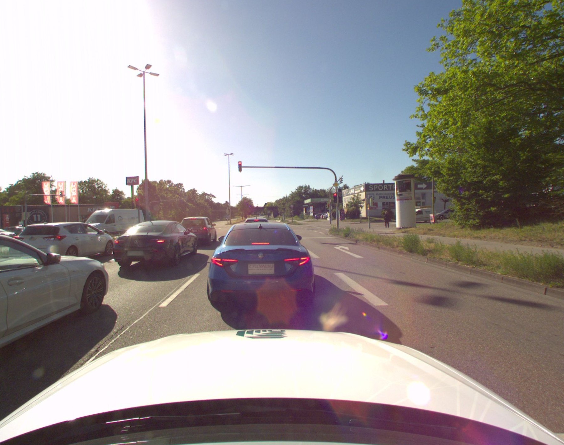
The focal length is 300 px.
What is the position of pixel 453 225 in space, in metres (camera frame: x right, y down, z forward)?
(9.79, 0.16, 18.34)

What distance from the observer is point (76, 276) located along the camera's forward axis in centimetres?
422

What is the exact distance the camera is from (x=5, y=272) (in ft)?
10.1

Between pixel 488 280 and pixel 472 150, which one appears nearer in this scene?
pixel 488 280

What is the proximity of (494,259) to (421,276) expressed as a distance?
7.50ft

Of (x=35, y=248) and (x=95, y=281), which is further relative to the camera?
(x=95, y=281)

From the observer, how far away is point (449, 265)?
9164 mm

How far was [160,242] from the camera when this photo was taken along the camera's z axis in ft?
28.0

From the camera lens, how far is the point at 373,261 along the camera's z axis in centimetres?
1051

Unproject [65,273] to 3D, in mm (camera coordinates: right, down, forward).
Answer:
(-3052, 703, 3984)

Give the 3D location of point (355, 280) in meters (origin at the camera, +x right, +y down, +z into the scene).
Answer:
(1.66, 1.33, 7.19)

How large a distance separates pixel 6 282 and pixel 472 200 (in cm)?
1807

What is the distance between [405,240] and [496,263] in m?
4.25

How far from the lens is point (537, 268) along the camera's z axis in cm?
668

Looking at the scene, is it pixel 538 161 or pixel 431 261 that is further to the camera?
pixel 538 161

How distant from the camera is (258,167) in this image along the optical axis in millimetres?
24643

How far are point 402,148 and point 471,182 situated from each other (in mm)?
11463

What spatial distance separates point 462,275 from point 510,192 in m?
8.42

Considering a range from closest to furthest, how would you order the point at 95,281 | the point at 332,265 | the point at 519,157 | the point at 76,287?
the point at 76,287
the point at 95,281
the point at 332,265
the point at 519,157

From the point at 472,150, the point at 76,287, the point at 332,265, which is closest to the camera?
the point at 76,287

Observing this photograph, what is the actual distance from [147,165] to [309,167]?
13.9 meters

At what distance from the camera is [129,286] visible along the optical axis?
6.55m

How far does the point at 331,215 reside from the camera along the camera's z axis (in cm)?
6112
